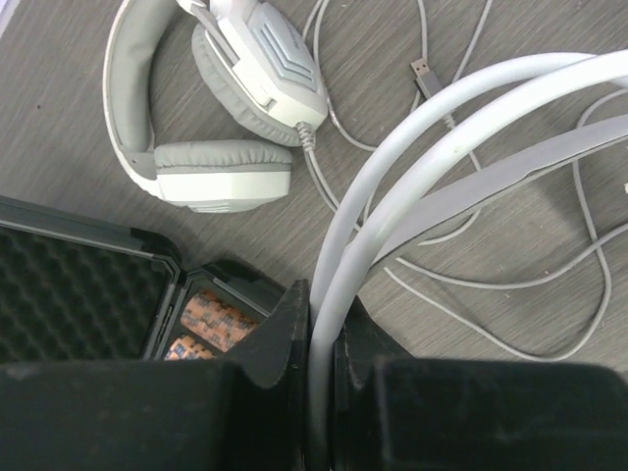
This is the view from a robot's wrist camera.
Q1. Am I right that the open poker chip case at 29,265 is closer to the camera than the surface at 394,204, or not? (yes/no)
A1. no

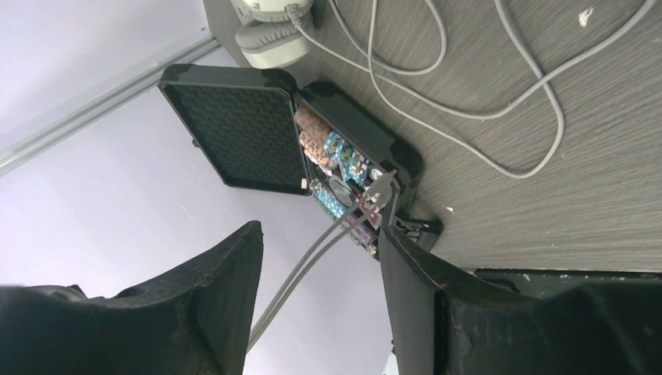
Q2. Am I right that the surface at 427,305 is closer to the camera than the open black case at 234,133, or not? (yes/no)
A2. yes

